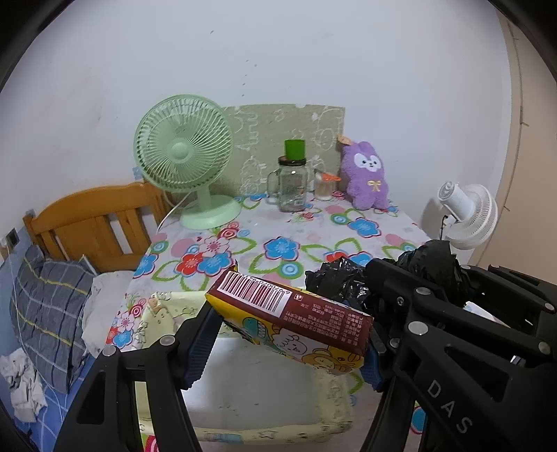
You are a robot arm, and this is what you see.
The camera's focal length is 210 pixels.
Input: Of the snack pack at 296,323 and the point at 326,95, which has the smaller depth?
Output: snack pack at 296,323
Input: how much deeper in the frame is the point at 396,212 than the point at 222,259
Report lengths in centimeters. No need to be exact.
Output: 15
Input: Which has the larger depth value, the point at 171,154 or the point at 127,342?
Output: point at 171,154
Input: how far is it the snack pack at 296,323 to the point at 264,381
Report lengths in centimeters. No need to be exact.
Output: 19
